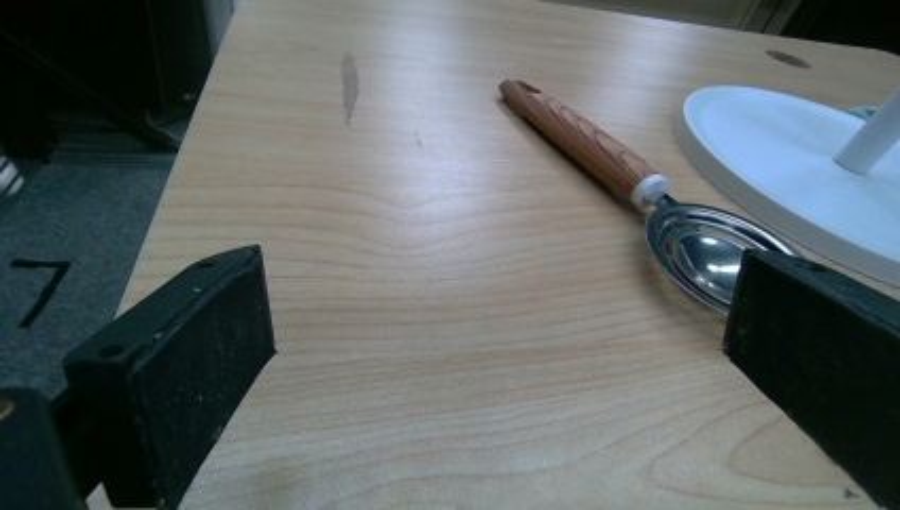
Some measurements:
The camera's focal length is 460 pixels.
1. Please say whether the handle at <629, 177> is too wide for gripper fingers that open to 2 inches.
no
2. If the scoop at <701, 239> had to go to where the handle at <629, 177> is, what would the move be in the camera's left/right, up/down and forward/back directions?
left 0.9 inches; up 1.1 inches; forward 0.8 inches
